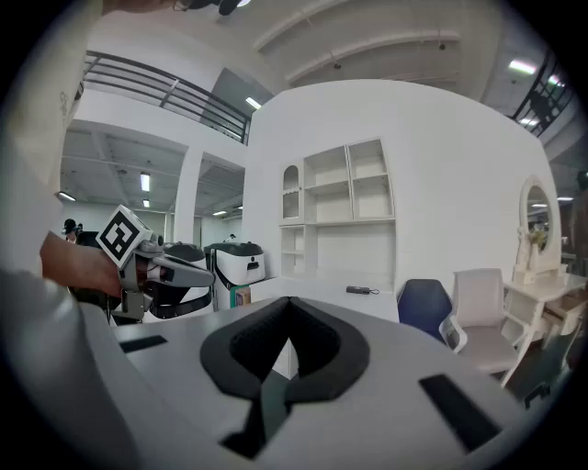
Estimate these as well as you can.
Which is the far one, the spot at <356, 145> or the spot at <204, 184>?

The spot at <204, 184> is further.

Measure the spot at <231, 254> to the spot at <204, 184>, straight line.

About 2.84 m apart.

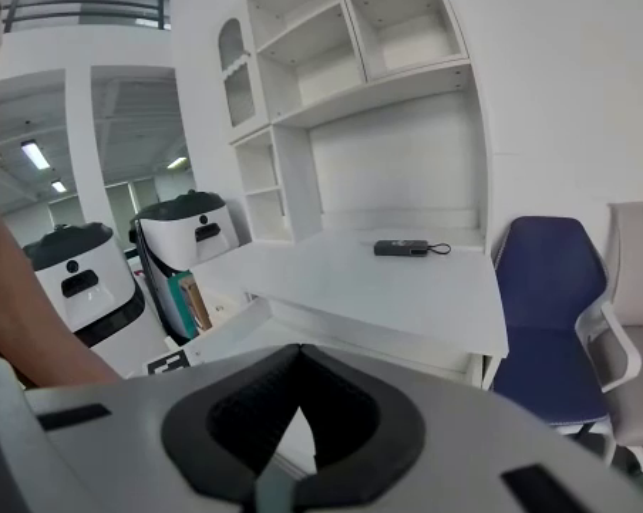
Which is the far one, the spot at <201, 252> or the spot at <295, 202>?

The spot at <201, 252> is further.

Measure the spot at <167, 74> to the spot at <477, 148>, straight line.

About 2.55 m apart.

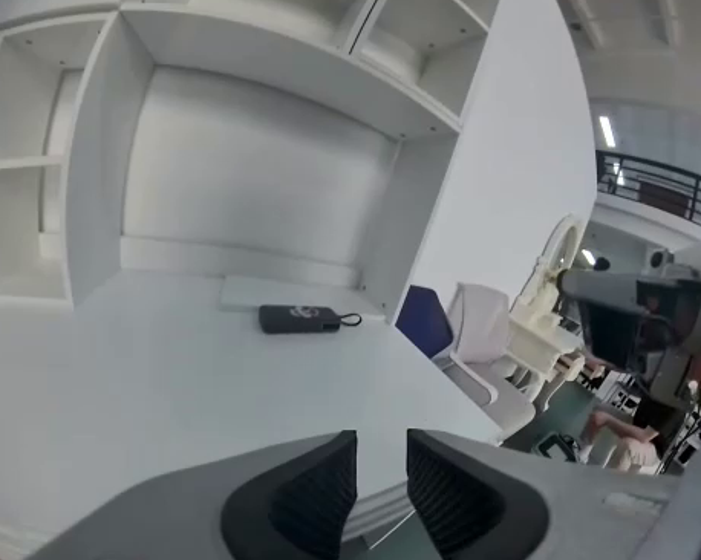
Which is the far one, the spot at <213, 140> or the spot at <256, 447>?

The spot at <213, 140> is further.

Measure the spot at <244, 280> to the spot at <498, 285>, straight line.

About 1.24 m apart.

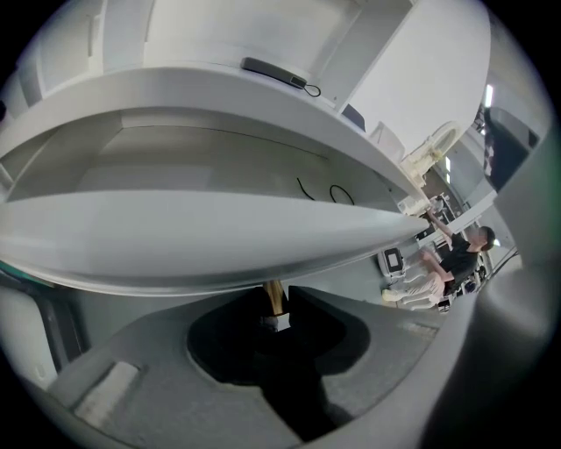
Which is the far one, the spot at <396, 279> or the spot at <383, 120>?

The spot at <396, 279> is further.

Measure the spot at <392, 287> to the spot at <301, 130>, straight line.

About 1.70 m apart.

